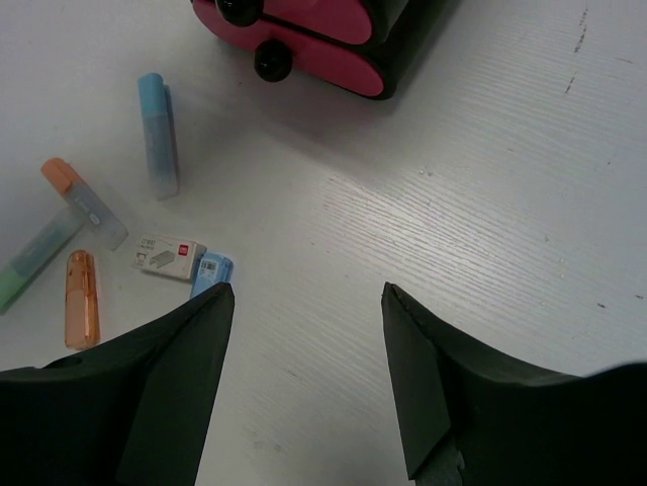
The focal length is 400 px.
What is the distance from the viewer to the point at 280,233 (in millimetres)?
312

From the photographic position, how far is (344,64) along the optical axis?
0.281 m

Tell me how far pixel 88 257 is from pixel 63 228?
0.136 ft

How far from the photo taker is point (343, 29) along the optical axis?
244 mm

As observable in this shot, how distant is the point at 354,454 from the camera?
0.872 feet

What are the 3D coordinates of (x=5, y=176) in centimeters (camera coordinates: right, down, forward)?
(-32.9, -7.5, 40.4)

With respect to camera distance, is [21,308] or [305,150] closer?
[305,150]

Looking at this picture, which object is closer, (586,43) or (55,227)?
(586,43)

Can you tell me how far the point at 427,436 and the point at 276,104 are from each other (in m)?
0.305

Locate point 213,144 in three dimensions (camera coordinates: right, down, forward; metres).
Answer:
(-0.096, -0.092, 0.346)

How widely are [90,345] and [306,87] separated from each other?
0.284m

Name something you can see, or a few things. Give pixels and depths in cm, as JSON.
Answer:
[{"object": "light blue stick", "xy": [158, 149], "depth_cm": 34.2}, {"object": "eraser", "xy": [170, 256], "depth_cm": 31.6}, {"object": "orange stick", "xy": [82, 298], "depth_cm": 33.5}]

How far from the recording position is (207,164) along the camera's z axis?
1.126 feet

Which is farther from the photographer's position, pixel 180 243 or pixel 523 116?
pixel 180 243

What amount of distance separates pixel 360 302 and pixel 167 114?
242 mm

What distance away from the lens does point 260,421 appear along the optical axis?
286 mm

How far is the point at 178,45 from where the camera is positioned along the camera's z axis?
0.380 meters

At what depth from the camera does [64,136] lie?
39.5 cm
